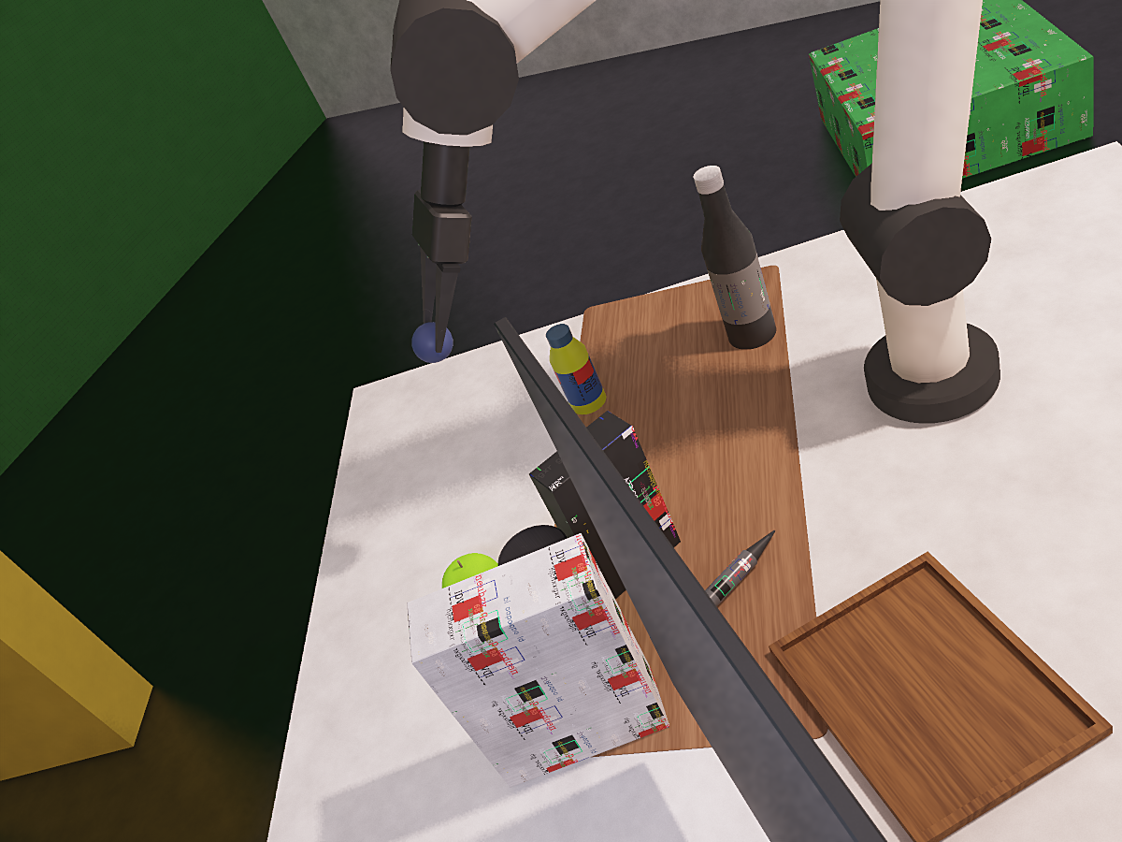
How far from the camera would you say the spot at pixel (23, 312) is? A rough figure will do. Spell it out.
Three hundred thirty-one centimetres

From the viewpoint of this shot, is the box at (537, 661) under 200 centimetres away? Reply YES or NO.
YES

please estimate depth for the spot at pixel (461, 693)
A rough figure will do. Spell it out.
Seventy-seven centimetres

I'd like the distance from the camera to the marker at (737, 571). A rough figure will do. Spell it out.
Ninety-three centimetres

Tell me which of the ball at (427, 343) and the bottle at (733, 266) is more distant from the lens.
The bottle

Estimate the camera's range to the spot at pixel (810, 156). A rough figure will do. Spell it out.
Two hundred ninety-one centimetres

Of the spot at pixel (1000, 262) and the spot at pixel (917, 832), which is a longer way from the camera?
The spot at pixel (1000, 262)

